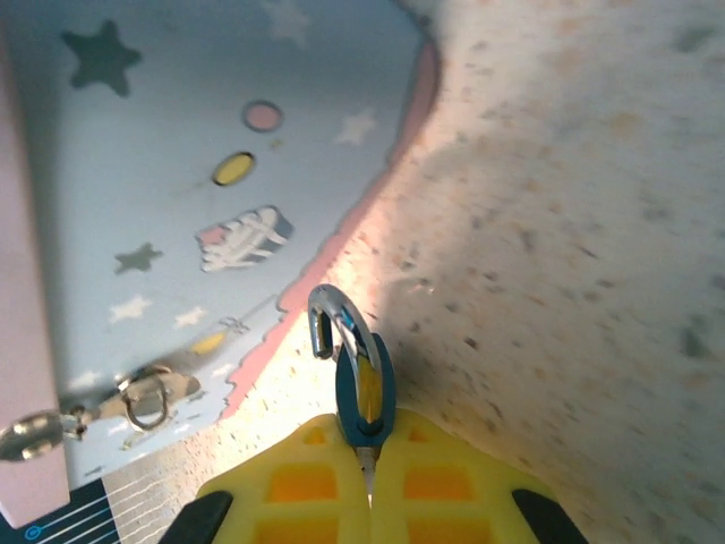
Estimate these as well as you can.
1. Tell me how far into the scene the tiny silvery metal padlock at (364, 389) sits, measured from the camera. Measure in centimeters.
Roughly 8.1 cm.
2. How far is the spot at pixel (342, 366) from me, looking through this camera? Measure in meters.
Maybe 0.087 m.
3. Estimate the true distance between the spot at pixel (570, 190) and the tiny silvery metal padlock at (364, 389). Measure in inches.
1.9 in or so.
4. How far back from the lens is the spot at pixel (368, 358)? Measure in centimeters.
I'd estimate 8.1 cm.
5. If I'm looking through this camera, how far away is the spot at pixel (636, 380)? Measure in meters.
Depth: 0.063 m.
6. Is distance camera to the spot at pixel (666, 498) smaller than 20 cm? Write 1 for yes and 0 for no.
1
